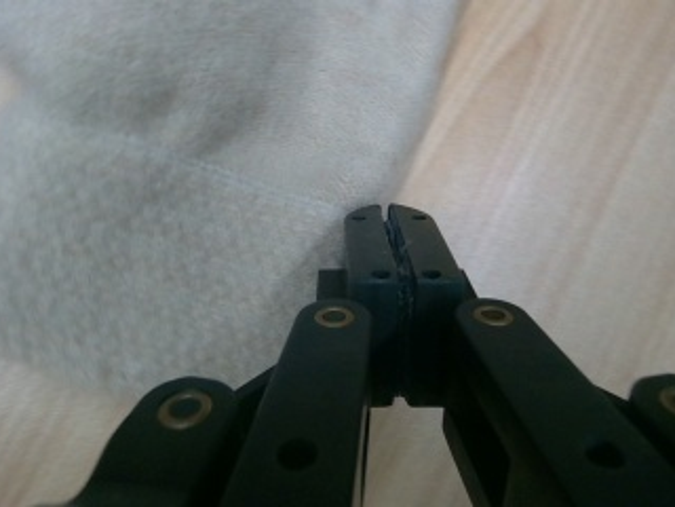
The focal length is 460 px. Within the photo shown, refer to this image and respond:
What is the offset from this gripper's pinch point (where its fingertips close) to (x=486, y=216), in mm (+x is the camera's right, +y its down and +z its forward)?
(24, -12, 6)

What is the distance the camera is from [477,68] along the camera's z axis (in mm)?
120

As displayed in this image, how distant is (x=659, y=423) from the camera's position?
54mm

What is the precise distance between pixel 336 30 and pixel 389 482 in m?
0.113

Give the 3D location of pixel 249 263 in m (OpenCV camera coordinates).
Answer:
(-0.020, 0.002, 0.109)

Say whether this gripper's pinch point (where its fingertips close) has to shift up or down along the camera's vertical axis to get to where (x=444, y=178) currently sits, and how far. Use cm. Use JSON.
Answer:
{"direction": "up", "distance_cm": 2.1}

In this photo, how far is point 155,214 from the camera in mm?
108

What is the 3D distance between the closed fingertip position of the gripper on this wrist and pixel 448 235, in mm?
16

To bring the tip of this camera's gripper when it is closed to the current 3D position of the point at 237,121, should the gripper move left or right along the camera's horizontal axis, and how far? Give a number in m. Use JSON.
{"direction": "left", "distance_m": 0.038}

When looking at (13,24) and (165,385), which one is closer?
(165,385)

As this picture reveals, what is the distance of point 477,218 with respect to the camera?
0.117m

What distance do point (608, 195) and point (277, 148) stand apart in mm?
89

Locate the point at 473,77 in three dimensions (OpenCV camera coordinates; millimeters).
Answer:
(36, -47, 120)

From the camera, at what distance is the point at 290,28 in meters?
0.115

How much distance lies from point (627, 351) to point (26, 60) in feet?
0.543

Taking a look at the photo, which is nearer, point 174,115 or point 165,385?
point 165,385

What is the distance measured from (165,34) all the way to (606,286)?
12.8 cm

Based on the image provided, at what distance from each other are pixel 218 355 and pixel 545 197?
0.297ft

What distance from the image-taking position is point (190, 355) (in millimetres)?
95

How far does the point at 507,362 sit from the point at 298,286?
1.90 inches

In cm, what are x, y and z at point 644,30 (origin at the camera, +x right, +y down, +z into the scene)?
(8.7, -6.3, 12.6)

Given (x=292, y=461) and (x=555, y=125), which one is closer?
(x=292, y=461)

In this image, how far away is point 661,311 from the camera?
0.120 m

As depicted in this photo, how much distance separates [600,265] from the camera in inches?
4.70

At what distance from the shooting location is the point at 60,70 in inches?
4.24
